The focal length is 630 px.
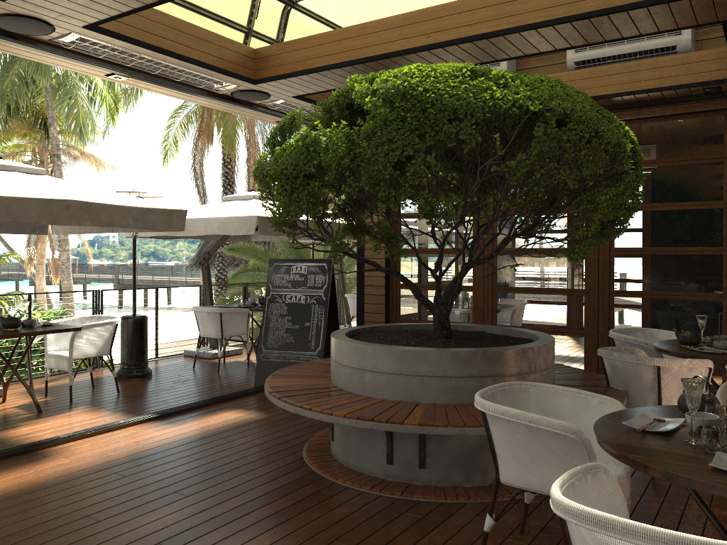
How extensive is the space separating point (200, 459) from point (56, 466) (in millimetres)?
941

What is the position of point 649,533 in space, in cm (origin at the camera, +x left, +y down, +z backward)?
(-67, 64, -147)

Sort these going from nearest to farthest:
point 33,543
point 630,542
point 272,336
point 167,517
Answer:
point 630,542, point 33,543, point 167,517, point 272,336

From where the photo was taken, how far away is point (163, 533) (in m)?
3.22

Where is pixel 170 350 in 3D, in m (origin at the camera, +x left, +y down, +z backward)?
(7.00, 3.29, -22.87)

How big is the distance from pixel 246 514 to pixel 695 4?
4022 mm

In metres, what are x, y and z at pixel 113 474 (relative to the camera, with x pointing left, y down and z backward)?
(1.62, 1.39, -4.08)

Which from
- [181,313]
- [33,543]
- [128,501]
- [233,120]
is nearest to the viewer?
[33,543]

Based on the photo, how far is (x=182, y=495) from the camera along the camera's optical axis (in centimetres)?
372

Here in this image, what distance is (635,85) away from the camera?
598cm

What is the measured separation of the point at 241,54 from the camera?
5518mm

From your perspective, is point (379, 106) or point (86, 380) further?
point (86, 380)

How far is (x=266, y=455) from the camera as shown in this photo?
449 centimetres

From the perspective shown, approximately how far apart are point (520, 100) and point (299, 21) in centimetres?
363

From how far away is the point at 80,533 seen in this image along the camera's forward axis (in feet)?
10.5

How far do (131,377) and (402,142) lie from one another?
524 centimetres

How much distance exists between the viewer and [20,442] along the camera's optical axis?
477 cm

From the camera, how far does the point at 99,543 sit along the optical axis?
10.2 feet

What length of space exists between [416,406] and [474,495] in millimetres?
611

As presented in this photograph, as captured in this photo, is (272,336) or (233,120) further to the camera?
(233,120)

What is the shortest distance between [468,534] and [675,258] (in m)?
4.31

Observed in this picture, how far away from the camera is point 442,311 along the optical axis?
4.24 m

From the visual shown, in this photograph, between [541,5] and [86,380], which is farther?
[86,380]
